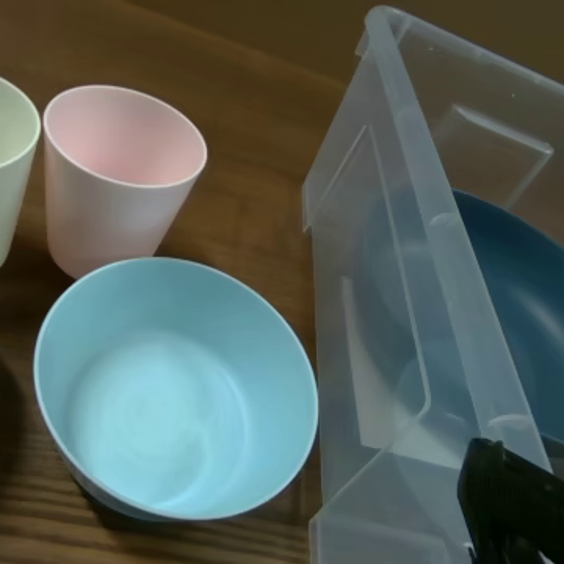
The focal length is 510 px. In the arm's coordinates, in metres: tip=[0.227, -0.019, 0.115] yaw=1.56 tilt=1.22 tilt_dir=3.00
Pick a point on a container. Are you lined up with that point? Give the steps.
Container: pixel (453, 119)
Spot straight below the gripper: below the image
Offset right in the image ≈ 0.192 m
Offset up in the image ≈ 0.298 m
Image right, in the arm's axes = (cos(yaw), sin(yaw)) = (cos(1.56), sin(1.56)) = (0.011, 1.000)
Image up, in the arm's axes = (-sin(yaw), cos(yaw)) = (-1.000, 0.011)
Move = offset right · image right + offset up · image up = 0.192 · (0.011, 1.000) + 0.298 · (-1.000, 0.011) = (-0.296, 0.195) m
Goal = tip + move = (0.227, -0.019) + (-0.296, 0.195) = (-0.069, 0.176) m
Distance to move = √((-0.296)² + 0.195²) = 0.354 m
Lined up (within 0.02 m)? 0.354 ≥ 0.02, so no
